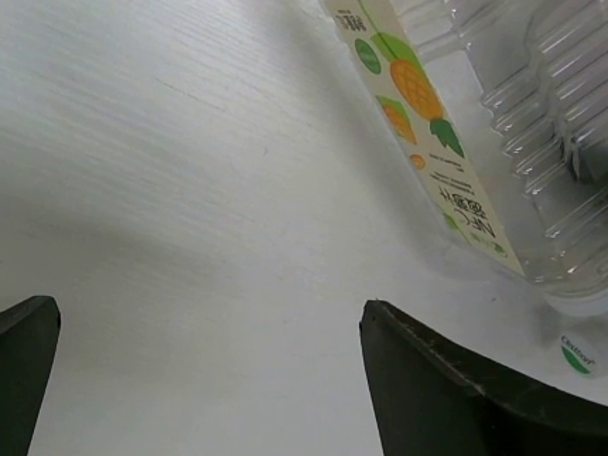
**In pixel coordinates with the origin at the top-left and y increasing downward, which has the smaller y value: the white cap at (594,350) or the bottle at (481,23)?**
the bottle

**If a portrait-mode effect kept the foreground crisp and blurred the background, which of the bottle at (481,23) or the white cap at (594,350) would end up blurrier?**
the white cap

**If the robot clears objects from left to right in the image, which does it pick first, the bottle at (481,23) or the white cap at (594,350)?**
the bottle

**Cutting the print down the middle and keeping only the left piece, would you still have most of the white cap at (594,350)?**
no

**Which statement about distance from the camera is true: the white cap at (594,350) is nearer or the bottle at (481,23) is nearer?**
the bottle is nearer

